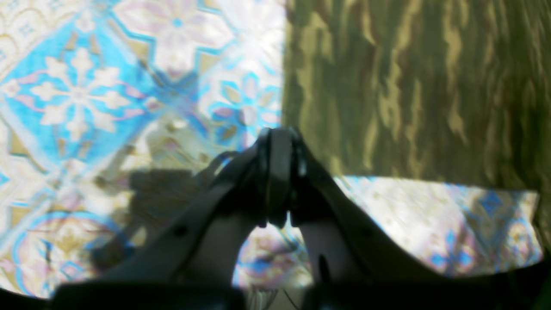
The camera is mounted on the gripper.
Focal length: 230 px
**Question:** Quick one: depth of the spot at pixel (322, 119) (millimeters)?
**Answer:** 221 mm

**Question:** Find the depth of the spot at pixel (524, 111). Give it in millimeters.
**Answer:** 302 mm

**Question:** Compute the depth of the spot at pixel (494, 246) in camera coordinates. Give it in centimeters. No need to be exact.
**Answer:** 30 cm

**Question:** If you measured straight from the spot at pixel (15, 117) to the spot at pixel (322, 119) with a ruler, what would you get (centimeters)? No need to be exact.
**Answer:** 23 cm

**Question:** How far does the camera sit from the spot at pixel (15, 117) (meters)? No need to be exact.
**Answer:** 0.16 m

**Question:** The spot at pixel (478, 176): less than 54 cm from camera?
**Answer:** yes

